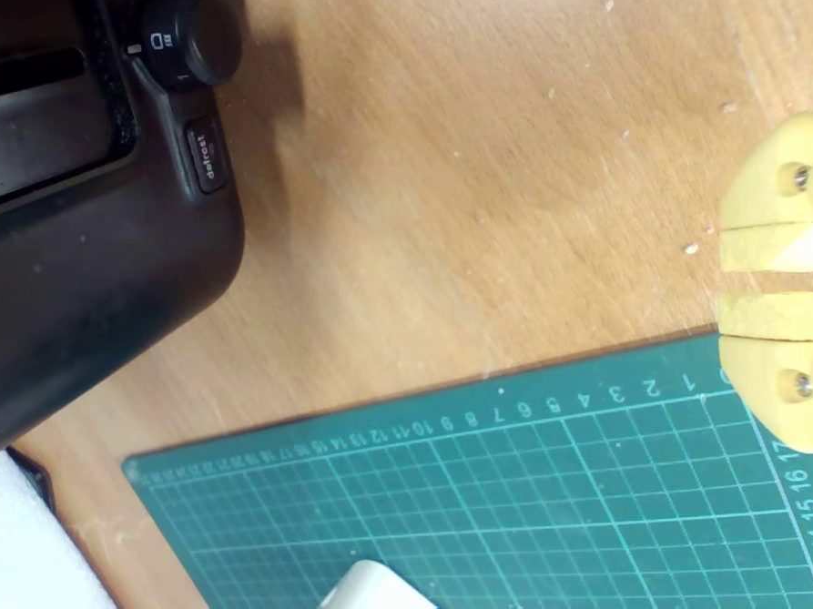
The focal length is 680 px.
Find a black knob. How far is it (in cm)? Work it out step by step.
Position in the image: (190, 29)
Edge pixels: (141, 39), (240, 36)
Span in pixels = √((240 − 141)² + (39 − 36)²) = 99 px
Physical span ≈ 3.7 cm
Distance = focal length × physical span ÷ span in pixels = 680 × 3.7 ÷ 99 = 25.4 cm
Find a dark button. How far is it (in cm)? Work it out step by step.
Position in the image: (203, 132)
Edge pixels: (200, 119), (217, 188)
Span in pixels = √((217 − 200)² + (188 − 119)²) = 71 px
Physical span ≈ 2.9 cm
Distance = focal length × physical span ÷ span in pixels = 680 × 2.9 ÷ 71 = 27.8 cm
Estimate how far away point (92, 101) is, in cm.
24.0
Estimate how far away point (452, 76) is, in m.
0.272
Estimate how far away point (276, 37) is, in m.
0.304
